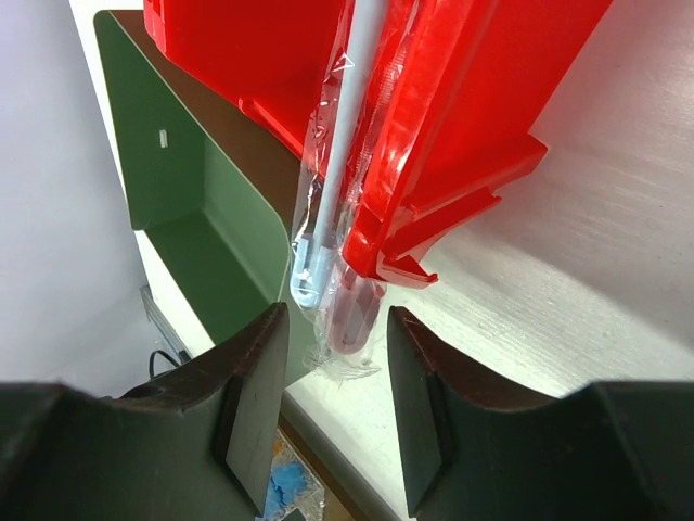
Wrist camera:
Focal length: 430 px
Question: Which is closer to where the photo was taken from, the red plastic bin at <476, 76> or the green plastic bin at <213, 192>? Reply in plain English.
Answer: Between the red plastic bin at <476, 76> and the green plastic bin at <213, 192>, the lens is nearest to the red plastic bin.

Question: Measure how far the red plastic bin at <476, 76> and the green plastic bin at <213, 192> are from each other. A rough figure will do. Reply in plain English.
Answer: The distance separating the red plastic bin at <476, 76> and the green plastic bin at <213, 192> is roughly 32 cm.

